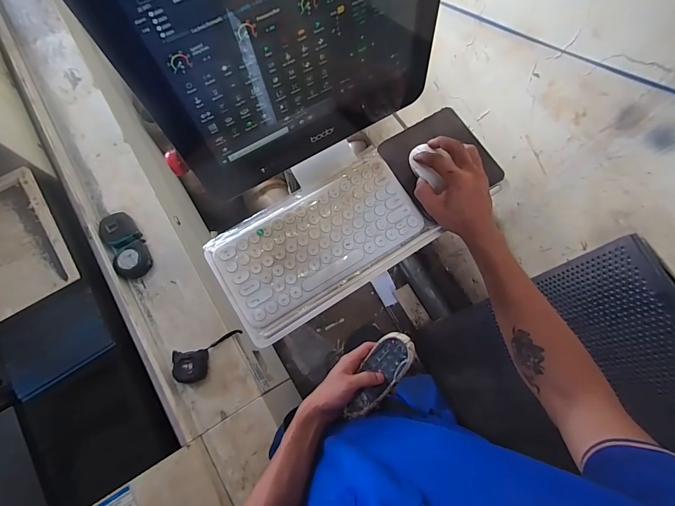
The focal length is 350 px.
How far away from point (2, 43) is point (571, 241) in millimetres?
1623

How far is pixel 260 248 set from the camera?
493mm

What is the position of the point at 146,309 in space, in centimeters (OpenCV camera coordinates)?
(-43.9, 12.9, 80.9)

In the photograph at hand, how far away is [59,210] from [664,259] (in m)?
1.281

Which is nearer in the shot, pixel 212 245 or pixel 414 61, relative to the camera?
pixel 414 61

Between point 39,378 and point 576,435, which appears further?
point 39,378

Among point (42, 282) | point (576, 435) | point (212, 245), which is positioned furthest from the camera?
point (42, 282)

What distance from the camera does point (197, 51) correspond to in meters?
0.297

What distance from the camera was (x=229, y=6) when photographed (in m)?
0.281

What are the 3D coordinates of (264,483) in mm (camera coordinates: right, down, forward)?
(-97, 308, 474)

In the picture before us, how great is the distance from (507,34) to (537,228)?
0.463m

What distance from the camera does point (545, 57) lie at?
2.144 feet

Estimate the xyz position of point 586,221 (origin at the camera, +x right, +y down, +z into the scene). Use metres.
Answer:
(0.530, -0.068, 0.755)

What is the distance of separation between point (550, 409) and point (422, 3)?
48.8cm

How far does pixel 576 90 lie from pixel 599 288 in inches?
15.94

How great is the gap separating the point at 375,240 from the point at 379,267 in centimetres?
3.9

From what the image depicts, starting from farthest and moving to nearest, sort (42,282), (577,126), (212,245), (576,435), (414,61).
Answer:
(42,282) > (577,126) > (212,245) > (414,61) > (576,435)

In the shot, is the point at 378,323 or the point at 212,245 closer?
the point at 212,245

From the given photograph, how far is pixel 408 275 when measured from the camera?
1.586 meters

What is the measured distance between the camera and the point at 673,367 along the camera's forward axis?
0.663m

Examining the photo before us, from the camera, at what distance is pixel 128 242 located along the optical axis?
824 millimetres

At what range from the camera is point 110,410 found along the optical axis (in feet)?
2.367

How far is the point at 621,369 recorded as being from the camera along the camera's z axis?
0.759 meters
